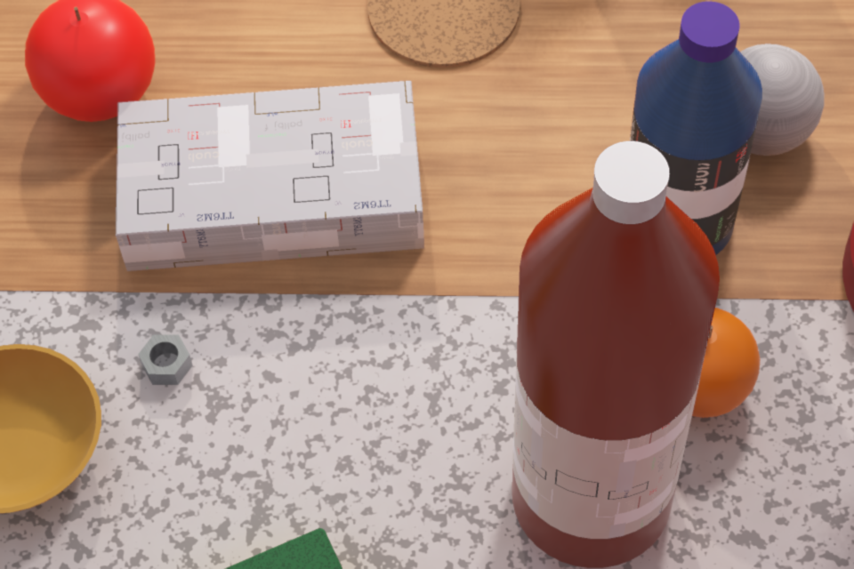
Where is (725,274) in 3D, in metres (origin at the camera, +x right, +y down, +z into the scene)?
(0.176, -0.006, 1.069)

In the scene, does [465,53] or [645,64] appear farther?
[465,53]

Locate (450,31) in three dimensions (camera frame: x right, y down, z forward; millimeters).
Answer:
(15, -162, 1163)

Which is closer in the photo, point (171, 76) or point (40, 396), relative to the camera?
point (40, 396)

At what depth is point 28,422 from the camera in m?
1.026

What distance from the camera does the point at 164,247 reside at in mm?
1061

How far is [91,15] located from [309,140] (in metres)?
0.152

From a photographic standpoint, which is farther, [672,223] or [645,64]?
[645,64]

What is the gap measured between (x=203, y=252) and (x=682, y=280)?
1.259 feet

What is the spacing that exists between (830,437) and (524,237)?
0.214m

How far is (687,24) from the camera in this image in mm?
934

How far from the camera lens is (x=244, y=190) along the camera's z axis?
1.059 metres

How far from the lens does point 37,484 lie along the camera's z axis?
3.300 ft

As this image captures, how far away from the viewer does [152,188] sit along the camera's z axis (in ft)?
3.483

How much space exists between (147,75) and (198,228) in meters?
0.121

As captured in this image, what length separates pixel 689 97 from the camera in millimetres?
954

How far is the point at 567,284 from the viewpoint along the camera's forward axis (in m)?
0.771
